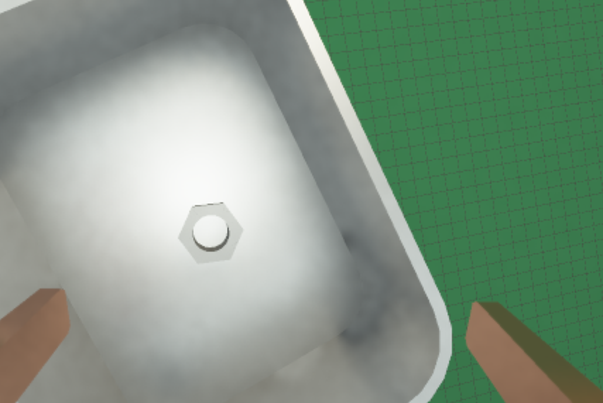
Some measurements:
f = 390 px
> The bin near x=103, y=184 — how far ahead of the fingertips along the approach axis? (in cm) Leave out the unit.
12.3
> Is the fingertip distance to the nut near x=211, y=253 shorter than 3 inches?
no
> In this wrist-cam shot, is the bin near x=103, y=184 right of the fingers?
no
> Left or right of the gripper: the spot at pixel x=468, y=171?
right
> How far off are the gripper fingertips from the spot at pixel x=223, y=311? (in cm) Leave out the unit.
14.0
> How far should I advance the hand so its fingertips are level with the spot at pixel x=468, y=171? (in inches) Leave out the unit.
6.7
